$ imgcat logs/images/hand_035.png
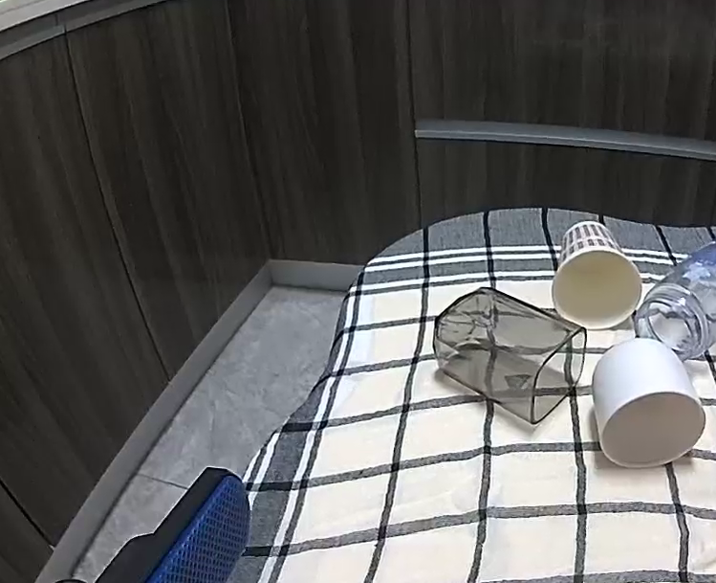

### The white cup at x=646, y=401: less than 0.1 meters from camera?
no

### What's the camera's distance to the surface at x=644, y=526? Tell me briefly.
The surface at x=644, y=526 sits about 0.294 meters away.

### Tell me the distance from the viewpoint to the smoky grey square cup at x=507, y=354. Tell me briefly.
Looks like 0.367 meters.

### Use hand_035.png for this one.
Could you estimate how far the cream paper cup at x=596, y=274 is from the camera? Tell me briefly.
About 0.434 meters.

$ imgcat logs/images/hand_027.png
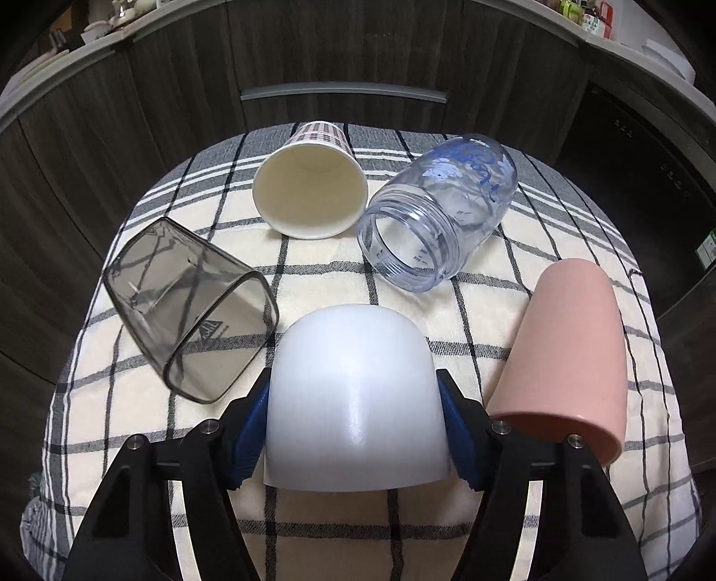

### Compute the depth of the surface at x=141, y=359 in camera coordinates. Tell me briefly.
0.136 meters, roughly.

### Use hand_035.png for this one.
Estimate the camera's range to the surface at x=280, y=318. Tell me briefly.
About 1.355 meters from the camera.

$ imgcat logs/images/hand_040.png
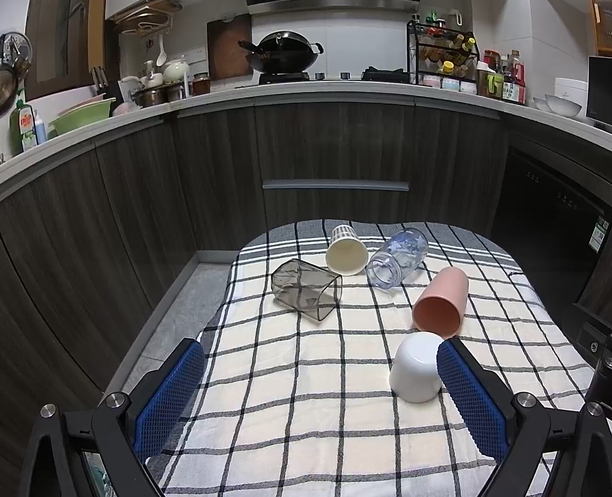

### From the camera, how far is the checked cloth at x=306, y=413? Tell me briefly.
Around 0.278 meters.

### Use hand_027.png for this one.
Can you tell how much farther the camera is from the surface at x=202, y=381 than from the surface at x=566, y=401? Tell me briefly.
Looks like 0.041 meters.

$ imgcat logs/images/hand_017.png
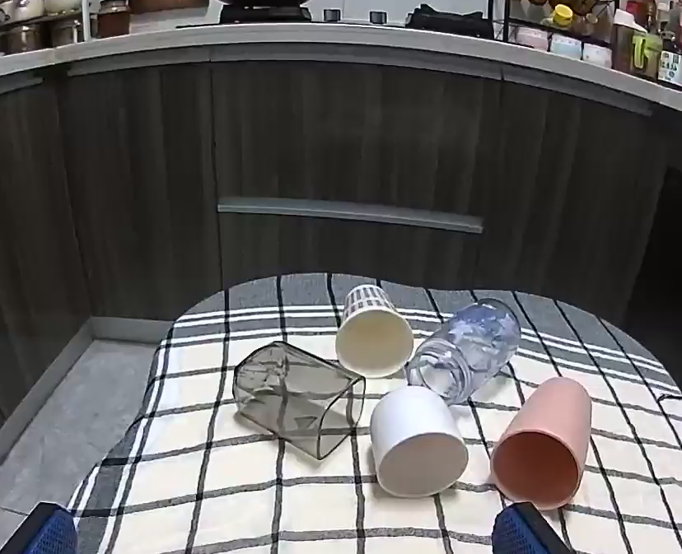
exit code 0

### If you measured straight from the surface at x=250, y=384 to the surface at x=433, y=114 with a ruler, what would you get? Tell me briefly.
The distance is about 0.784 meters.

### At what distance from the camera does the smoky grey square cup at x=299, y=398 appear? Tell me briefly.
0.366 meters.

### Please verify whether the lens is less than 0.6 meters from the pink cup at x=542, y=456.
yes

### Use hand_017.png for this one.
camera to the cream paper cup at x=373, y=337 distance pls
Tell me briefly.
The cream paper cup at x=373, y=337 sits about 0.469 meters away.

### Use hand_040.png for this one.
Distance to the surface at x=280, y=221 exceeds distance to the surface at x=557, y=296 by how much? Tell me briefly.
Approximately 0.630 meters.

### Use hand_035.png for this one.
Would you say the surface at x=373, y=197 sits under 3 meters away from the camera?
yes

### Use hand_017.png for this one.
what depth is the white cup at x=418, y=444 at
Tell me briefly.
Approximately 0.328 meters.

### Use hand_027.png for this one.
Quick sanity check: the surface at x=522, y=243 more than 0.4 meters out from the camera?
no

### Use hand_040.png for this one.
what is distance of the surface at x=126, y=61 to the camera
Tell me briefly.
It's roughly 1.182 meters from the lens.

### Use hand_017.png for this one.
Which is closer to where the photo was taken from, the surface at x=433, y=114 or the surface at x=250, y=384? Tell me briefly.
Pretty sure it's the surface at x=250, y=384.

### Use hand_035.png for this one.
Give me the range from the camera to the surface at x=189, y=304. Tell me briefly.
Depth: 1.141 meters.

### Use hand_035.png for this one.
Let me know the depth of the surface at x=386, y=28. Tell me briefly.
I'd estimate 1.014 meters.

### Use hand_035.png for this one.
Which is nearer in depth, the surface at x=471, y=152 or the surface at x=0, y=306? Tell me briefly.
The surface at x=0, y=306 is closer to the camera.

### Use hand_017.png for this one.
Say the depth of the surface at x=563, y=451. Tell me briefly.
About 0.361 meters.

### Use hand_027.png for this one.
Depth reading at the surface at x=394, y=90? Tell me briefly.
The depth is 0.573 meters.

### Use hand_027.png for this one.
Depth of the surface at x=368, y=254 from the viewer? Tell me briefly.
0.177 meters.

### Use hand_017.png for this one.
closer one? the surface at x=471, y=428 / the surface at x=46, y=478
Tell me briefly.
The surface at x=471, y=428 is closer.

